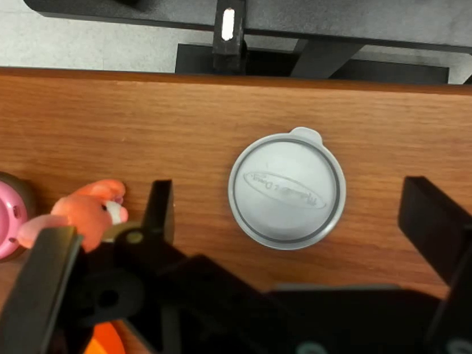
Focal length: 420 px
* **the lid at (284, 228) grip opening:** 6.8 cm
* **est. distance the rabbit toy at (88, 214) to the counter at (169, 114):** 8.5 cm
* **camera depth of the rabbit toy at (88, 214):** 20.4 cm
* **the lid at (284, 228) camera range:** 25.0 cm
